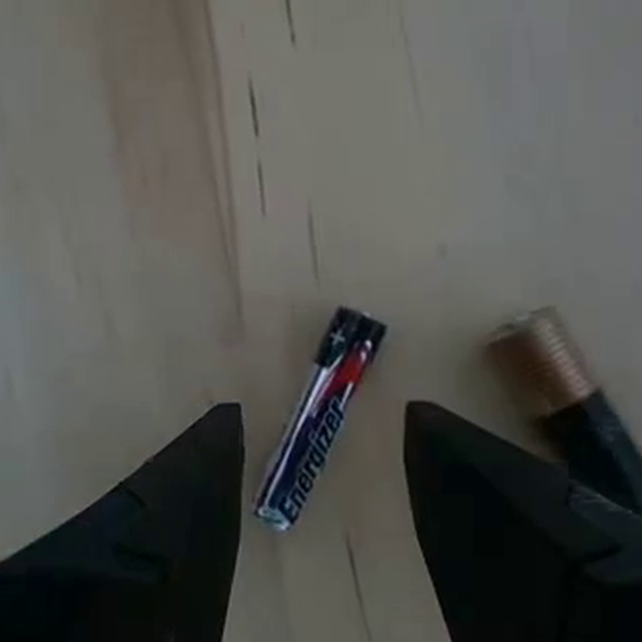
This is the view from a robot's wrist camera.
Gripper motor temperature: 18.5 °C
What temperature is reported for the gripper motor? The reported gripper motor temperature is 18.5 °C.
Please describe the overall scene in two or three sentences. An Energizer battery lies on a pale wooden surface with dark streaks in its grain. A thicker battery with a copper-coloured end and a black body is partly visible at the right. Two dark gripper fingers extend into view from the bottom of the dimly lit image.
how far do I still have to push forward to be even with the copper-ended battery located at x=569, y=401 around 0.9 cm
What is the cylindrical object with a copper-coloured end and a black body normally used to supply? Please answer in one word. Power
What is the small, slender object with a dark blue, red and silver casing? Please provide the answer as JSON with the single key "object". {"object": "battery"}
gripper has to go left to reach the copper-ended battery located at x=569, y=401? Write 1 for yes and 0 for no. 0
